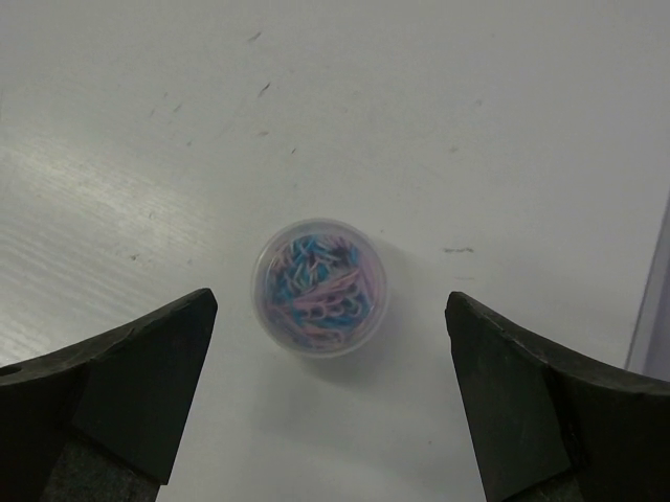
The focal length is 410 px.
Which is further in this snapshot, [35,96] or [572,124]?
[572,124]

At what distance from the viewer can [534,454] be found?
0.261 ft

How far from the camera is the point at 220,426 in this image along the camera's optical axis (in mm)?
204

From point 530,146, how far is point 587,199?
1.97 inches

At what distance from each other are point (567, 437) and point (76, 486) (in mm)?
90

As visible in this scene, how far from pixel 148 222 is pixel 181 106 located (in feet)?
0.232

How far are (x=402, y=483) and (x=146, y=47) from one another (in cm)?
28.3

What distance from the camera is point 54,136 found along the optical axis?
221 mm

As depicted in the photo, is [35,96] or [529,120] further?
[529,120]

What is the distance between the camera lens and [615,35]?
295 millimetres

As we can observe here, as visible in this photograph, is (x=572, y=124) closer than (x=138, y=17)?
No

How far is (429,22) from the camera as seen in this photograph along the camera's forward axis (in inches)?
10.77

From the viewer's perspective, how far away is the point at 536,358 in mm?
85

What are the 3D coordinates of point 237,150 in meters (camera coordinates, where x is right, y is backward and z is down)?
(-0.061, -0.235, -0.057)

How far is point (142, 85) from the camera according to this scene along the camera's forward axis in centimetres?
23.5

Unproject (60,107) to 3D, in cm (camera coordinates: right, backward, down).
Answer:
(-15.7, -22.5, -7.8)

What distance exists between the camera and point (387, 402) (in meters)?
0.219

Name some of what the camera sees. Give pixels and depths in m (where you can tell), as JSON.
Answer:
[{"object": "clear round tub", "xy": [259, 286]}, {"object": "clip tub", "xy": [319, 286], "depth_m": 0.183}]
